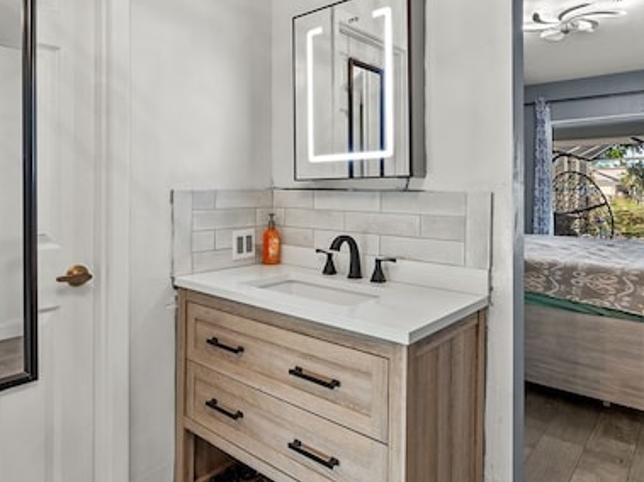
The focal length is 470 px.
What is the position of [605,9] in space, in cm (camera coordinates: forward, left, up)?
(343, -211, 174)

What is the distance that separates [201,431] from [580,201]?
657 cm

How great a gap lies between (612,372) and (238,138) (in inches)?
98.1

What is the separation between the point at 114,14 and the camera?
5.08ft

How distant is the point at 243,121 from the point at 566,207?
6.05m

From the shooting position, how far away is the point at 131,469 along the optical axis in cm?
175

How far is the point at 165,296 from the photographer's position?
1815 millimetres

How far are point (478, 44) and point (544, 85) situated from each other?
5.17 metres

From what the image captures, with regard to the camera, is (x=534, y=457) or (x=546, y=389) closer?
(x=534, y=457)

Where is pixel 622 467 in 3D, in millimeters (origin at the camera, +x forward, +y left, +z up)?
(2349, -1415, -1058)

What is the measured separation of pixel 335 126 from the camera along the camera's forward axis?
1.88 meters

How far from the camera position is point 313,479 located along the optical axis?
1.43 meters

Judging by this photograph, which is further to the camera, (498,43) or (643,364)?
(643,364)

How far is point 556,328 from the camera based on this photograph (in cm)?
302

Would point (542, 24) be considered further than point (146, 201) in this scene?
Yes

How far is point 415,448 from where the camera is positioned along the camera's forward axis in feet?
4.13

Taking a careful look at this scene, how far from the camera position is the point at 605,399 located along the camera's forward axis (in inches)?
113

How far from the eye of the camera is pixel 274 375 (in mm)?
1513

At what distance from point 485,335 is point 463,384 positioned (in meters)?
0.19

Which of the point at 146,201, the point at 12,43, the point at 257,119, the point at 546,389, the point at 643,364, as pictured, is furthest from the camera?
the point at 546,389

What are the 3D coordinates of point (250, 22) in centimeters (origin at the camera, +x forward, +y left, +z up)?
(205, 32, 99)

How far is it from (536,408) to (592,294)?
77cm

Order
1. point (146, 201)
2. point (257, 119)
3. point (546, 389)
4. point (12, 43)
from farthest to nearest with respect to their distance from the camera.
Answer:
point (546, 389) → point (257, 119) → point (146, 201) → point (12, 43)
